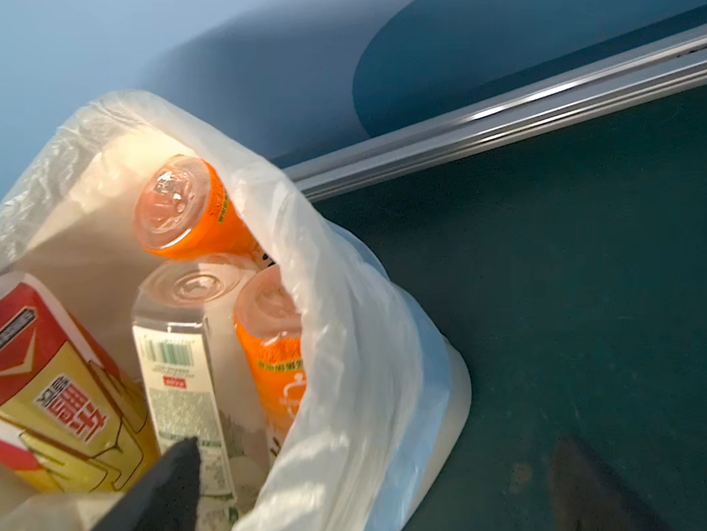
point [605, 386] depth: 35.7 cm
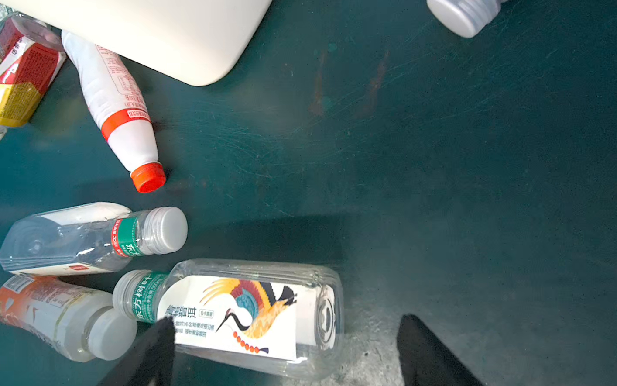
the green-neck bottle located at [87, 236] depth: 26.3 cm
